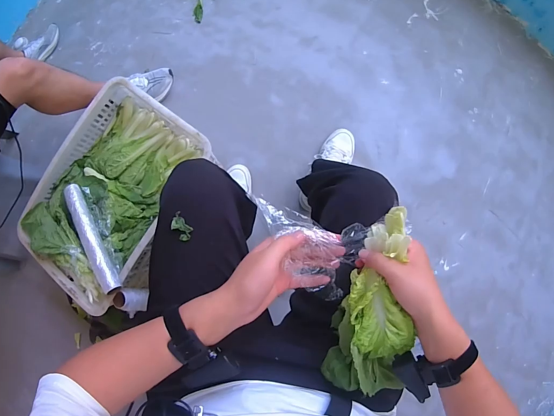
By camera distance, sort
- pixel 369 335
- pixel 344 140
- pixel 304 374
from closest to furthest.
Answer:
1. pixel 369 335
2. pixel 304 374
3. pixel 344 140

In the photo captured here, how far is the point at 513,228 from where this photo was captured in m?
1.07

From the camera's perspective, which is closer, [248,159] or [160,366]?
[160,366]

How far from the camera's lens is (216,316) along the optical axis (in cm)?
34.5

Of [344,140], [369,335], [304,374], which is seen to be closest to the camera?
[369,335]

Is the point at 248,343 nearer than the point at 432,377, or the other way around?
the point at 432,377

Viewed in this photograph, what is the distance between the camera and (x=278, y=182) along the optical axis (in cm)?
105.6

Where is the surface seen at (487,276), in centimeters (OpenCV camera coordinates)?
(78.1, 26.0, 103.8)

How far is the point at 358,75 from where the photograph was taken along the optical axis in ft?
3.50

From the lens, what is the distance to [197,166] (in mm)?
516

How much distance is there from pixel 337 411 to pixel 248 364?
139 mm

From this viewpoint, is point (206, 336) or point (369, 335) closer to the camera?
point (206, 336)

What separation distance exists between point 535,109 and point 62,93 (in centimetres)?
179.4

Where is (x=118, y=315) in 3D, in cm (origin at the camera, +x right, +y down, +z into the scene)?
(-49.2, 32.8, 89.6)

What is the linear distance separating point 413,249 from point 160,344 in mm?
318

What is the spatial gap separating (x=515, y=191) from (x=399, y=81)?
655mm

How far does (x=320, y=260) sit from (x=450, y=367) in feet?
0.70

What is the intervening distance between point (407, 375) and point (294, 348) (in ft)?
0.55

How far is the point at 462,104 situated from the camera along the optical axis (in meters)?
1.10

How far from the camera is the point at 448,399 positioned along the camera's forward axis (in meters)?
0.32

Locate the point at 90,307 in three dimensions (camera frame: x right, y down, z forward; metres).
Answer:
(-0.464, 0.244, 0.700)

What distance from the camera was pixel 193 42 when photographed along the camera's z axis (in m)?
1.06

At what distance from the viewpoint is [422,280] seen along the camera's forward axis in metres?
0.36
